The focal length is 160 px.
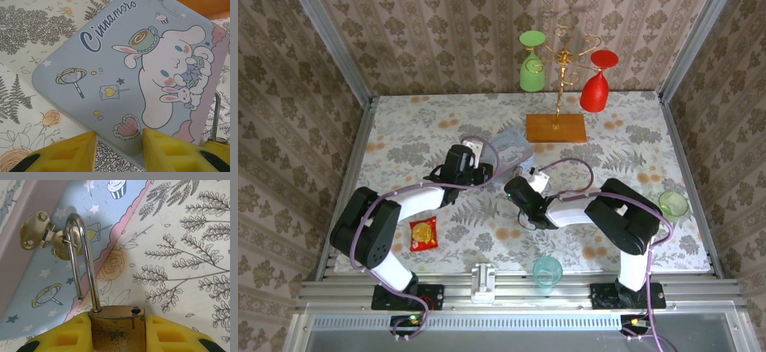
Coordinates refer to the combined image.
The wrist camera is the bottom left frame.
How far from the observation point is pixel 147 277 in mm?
111

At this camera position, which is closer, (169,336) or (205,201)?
(169,336)

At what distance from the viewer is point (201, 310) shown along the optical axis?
0.290 feet

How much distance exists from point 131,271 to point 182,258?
0.04 metres

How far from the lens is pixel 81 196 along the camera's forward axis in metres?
0.09

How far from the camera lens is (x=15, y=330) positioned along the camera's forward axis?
4.24 inches

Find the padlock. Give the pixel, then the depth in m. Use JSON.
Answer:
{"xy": [117, 330], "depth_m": 0.077}

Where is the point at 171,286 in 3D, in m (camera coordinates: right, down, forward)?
(0.035, 0.013, 0.101)

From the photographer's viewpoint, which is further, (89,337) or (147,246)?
(147,246)

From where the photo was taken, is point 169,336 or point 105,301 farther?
point 105,301

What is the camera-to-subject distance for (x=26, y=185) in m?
0.07

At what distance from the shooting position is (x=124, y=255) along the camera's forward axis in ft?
0.41

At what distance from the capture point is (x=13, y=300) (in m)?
0.09

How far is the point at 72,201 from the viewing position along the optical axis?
0.279ft

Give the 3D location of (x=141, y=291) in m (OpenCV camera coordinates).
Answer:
(0.019, 0.018, 0.112)

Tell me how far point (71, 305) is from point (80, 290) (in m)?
0.05

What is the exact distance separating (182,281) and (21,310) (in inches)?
3.99

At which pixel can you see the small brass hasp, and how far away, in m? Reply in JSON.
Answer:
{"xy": [34, 235], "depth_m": 0.077}

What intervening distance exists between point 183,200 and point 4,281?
0.12 metres
